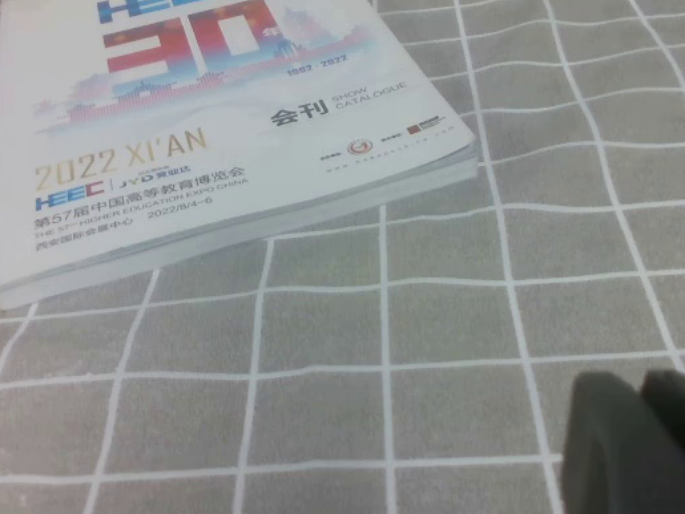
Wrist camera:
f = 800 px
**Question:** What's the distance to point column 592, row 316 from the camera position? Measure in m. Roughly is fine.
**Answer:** Approx. 0.29m

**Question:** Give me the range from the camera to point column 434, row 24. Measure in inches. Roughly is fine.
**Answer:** Approx. 18in

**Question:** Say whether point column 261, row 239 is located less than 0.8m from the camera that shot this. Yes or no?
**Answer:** Yes

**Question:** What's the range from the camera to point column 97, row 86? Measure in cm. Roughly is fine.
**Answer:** Approx. 42cm

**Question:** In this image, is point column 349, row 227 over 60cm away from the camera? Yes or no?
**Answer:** No

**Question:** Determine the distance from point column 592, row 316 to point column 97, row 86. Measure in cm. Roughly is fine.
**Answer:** Approx. 28cm

